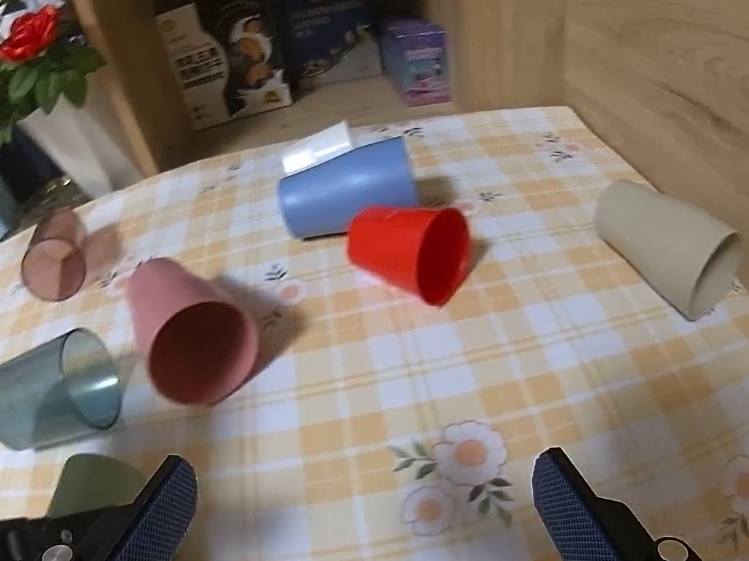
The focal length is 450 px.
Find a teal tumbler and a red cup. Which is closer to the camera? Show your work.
Teal tumbler: pixel (60, 392), depth ≈ 22.9 cm
Red cup: pixel (418, 250), depth ≈ 26.2 cm
Depths: 22.9 < 26.2
Closer: teal tumbler
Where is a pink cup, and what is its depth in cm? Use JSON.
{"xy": [194, 335], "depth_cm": 29.9}
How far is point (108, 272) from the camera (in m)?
0.399
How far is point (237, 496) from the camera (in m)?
0.233
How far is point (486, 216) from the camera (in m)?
0.359
